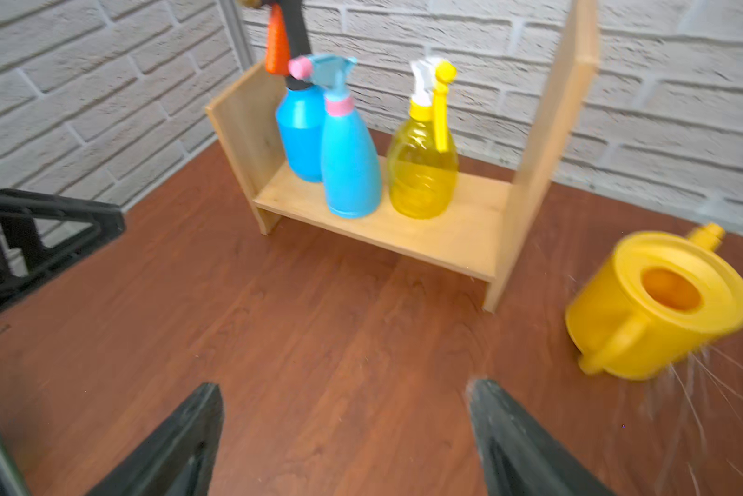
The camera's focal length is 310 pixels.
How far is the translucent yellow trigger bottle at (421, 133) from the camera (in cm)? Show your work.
True size ~ 17.9 cm
Edges: (420, 60), (423, 219)
Size in pixels = sqrt((423 - 420)**2 + (219 - 60)**2) = 159 px
Distance = focal length * true size / size in pixels = 310 * 17.9 / 159 = 34.9 cm
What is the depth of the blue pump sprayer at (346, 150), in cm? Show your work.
True size ~ 19.4 cm
Edges: (319, 54), (365, 215)
Size in pixels = sqrt((365 - 319)**2 + (215 - 54)**2) = 167 px
Distance = focal length * true size / size in pixels = 310 * 19.4 / 167 = 36.0 cm
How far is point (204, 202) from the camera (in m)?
0.606
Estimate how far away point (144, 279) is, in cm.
50.8
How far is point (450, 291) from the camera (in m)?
0.435
